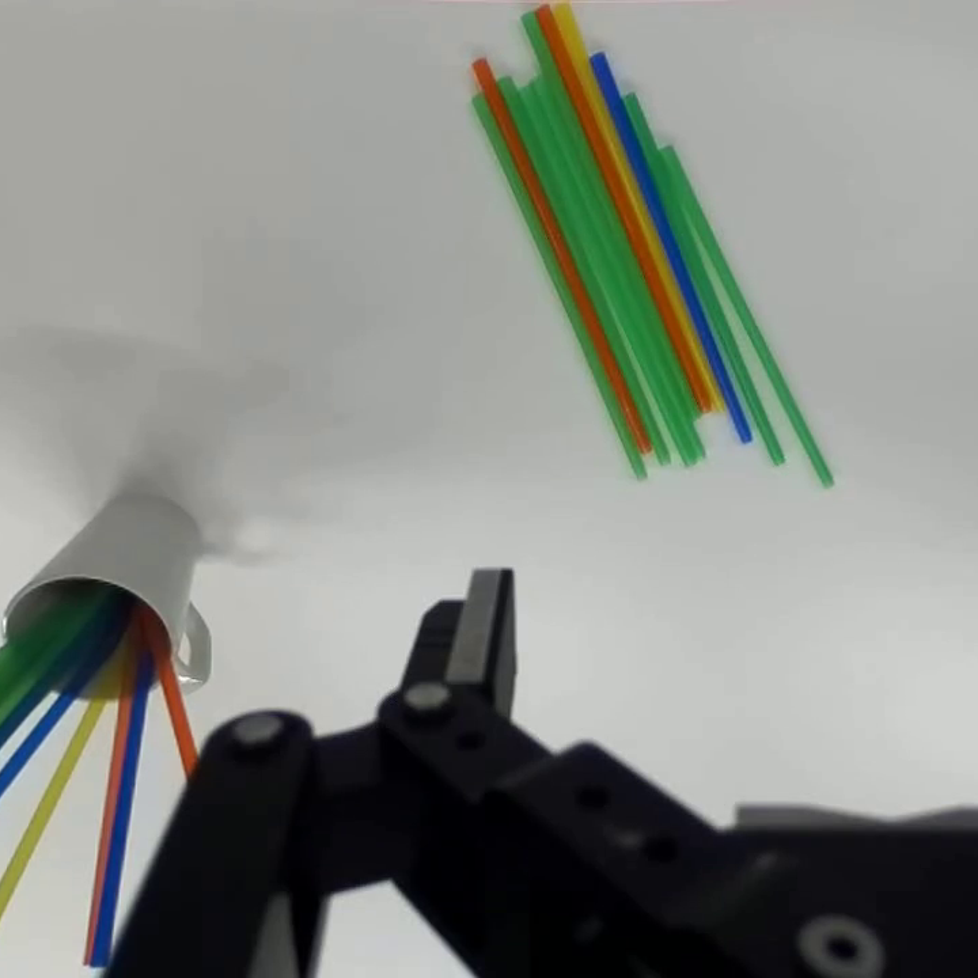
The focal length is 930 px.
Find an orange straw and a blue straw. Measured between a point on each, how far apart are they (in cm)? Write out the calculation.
Orange straw: at (481, 65), depth ≈ 47.8 cm
Blue straw: at (602, 65), depth ≈ 48.4 cm
Offset across the image ≈ 6.2 cm
Depth offset = 48.4 − 47.8 = 0.6 cm
Distance = √(offset across the image² + depth offset²) = √(6.2² + 0.6²) = 6.2 cm
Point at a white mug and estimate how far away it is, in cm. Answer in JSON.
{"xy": [132, 552], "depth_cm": 51.3}
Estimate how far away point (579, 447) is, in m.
0.59
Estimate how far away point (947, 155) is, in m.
0.53
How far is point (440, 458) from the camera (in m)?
0.58
